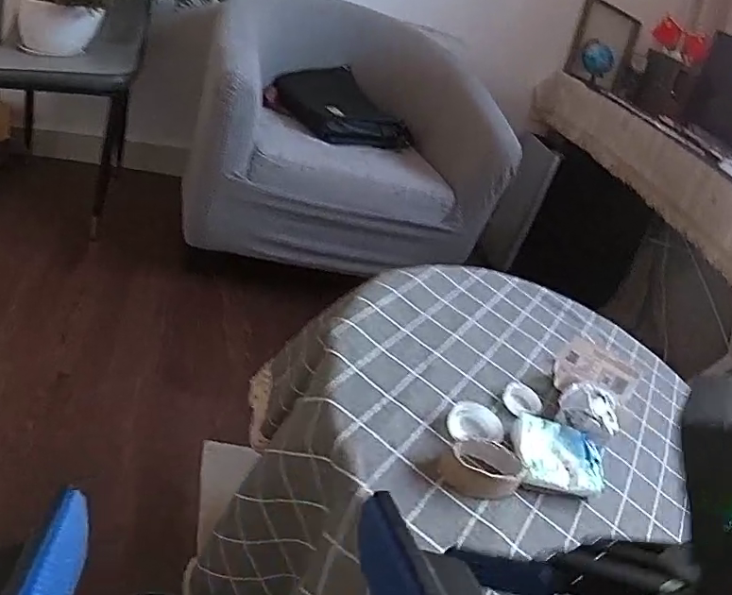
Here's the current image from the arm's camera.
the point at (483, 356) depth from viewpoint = 49.2 centimetres
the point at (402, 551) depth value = 10.0 centimetres
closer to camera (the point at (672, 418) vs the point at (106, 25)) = the point at (672, 418)
